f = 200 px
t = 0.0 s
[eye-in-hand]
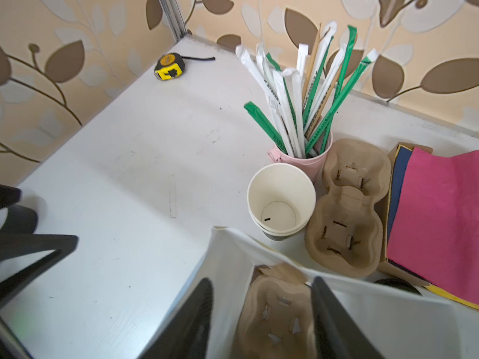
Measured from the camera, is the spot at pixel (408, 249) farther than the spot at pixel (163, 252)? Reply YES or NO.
NO
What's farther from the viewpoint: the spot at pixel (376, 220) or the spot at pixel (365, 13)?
the spot at pixel (365, 13)
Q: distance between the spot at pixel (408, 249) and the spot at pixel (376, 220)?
about 56 mm
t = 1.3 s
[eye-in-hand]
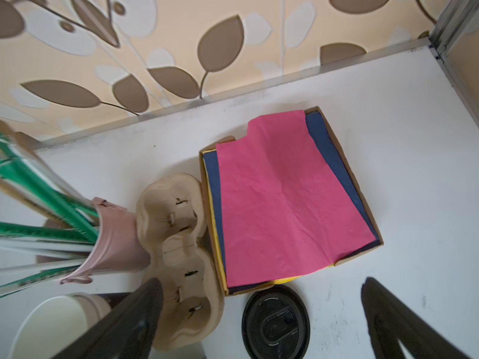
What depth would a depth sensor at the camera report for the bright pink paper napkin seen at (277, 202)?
about 275 mm
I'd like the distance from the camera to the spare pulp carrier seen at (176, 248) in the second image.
about 295 mm
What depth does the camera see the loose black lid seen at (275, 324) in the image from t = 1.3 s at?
about 258 mm
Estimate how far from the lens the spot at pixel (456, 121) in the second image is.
about 296 mm
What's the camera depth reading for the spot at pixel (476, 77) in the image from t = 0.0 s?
about 333 mm
